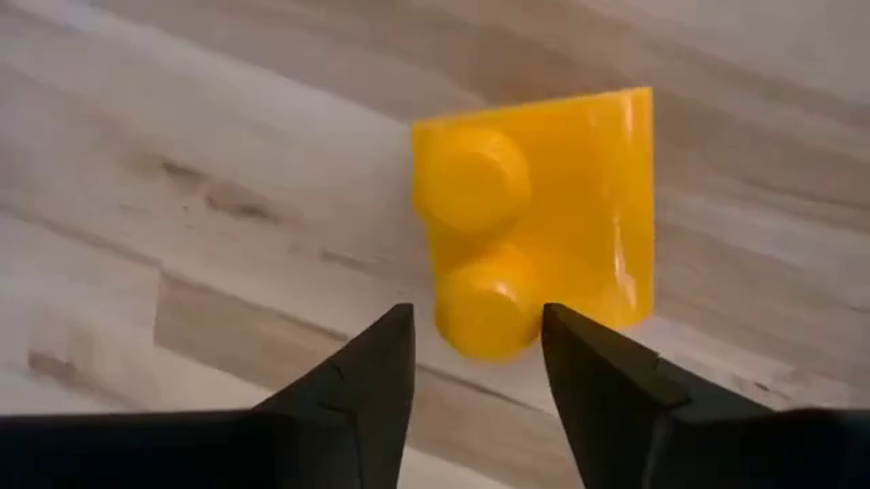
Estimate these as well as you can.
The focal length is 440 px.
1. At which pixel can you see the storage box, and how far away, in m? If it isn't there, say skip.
skip
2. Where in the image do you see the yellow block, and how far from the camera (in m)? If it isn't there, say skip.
<537, 216>, 0.111 m
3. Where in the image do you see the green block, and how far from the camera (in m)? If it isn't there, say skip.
skip
